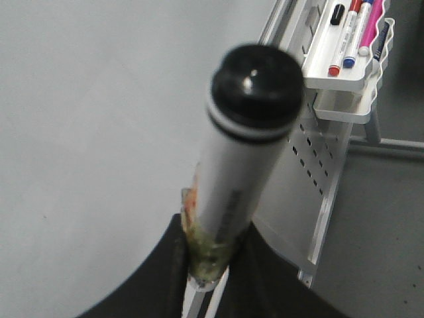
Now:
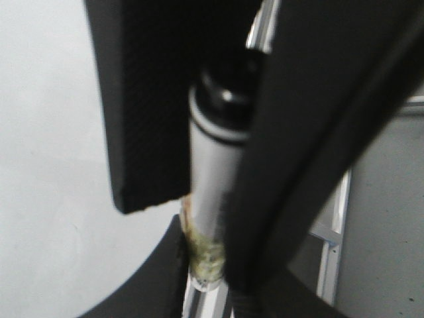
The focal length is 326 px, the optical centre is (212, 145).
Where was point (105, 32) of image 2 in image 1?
moved
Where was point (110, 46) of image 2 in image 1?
moved
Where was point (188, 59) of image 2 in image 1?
moved
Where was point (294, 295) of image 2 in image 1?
on the gripper
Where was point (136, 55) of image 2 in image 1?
moved
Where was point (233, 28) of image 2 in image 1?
moved
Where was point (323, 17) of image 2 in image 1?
moved
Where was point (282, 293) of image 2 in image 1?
on the gripper
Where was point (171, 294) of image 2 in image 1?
on the gripper
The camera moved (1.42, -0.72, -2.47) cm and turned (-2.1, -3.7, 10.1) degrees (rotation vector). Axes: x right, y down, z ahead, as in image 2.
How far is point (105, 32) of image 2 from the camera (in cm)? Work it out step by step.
In image 1: it moved, so can't triangulate
Estimated depth ≈ 4.9 cm
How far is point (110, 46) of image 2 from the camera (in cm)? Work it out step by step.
In image 1: it moved, so can't triangulate
Estimated depth ≈ 4.9 cm
